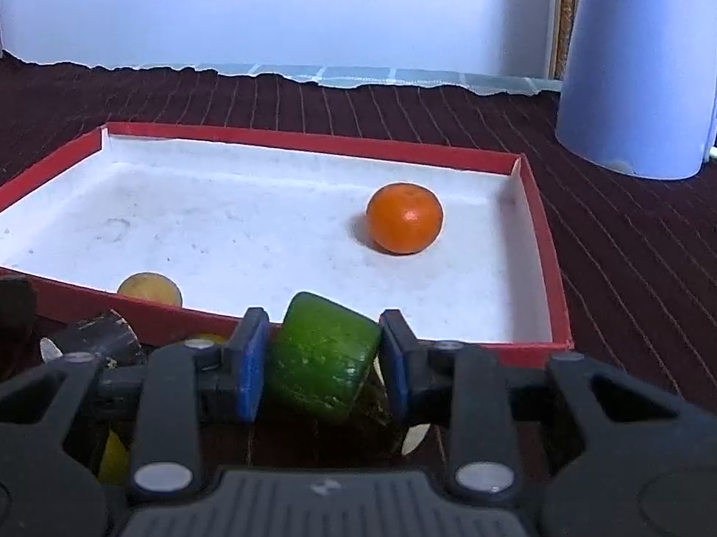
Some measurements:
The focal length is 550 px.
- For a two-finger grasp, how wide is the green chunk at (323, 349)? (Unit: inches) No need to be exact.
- I'd estimate 1 inch.
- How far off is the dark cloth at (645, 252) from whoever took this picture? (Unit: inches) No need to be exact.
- Close to 12 inches.
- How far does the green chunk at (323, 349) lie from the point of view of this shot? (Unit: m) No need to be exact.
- The camera is 0.12 meters from the green chunk at (323, 349).
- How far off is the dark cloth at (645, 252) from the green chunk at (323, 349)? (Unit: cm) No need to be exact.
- Approximately 26 centimeters.
